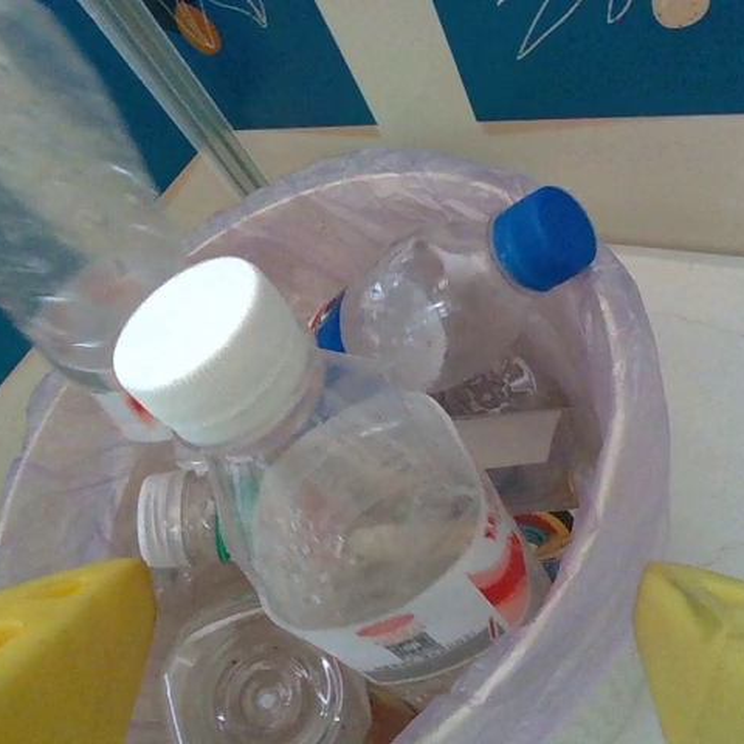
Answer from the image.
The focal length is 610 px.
Find: distance between gripper tips and the bottle seen at <439, 309>. 137 millimeters
